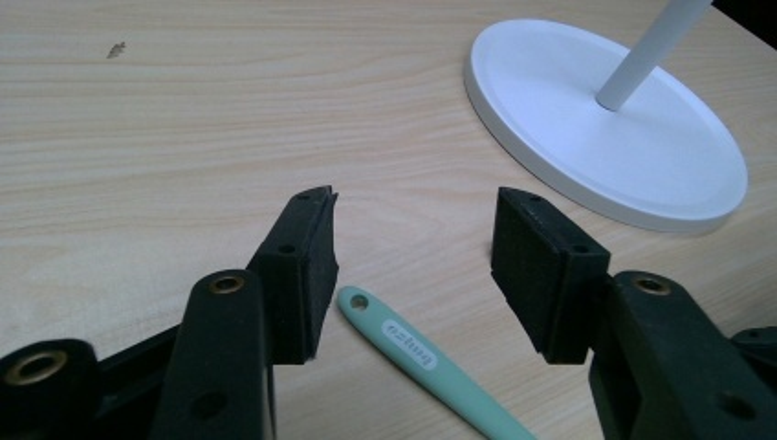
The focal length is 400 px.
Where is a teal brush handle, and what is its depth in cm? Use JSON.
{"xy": [393, 334], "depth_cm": 15.1}
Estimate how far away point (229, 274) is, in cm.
7.6
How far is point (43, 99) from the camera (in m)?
0.184
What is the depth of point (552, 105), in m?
0.265
